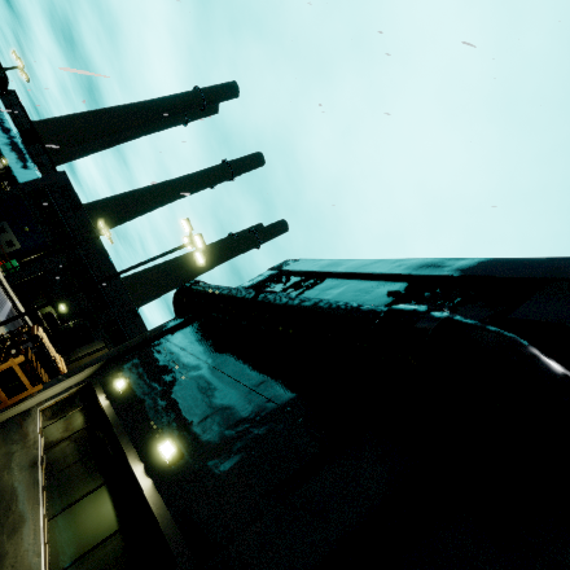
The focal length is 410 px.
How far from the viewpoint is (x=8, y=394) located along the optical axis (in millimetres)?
13527

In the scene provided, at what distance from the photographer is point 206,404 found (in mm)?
8210

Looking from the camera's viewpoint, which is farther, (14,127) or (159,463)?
(14,127)

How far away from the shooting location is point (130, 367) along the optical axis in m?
12.2

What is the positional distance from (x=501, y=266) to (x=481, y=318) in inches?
74.7

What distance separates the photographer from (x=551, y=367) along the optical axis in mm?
4335

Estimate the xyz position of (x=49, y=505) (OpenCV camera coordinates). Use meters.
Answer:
(-4.06, 3.86, 7.03)

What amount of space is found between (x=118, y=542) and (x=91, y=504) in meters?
1.38

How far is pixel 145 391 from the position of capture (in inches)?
394

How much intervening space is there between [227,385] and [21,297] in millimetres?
38484

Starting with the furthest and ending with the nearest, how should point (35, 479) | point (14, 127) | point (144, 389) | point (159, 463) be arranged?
point (14, 127)
point (144, 389)
point (35, 479)
point (159, 463)

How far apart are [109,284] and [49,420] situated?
140 ft

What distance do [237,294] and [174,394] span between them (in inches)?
112

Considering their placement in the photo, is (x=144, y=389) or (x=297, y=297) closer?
(x=297, y=297)

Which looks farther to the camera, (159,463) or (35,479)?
(35,479)

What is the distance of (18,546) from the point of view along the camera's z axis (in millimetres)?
6075

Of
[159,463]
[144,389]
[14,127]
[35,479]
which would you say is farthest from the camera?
[14,127]

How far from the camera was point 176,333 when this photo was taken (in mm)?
13820

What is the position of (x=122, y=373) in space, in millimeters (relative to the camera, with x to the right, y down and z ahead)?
(-4661, 2620, 11924)

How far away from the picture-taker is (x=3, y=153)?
152 feet

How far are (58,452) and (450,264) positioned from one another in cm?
984

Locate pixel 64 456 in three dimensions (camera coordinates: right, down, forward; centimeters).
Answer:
(-463, 365, 860)

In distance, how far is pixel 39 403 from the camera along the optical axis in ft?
39.6
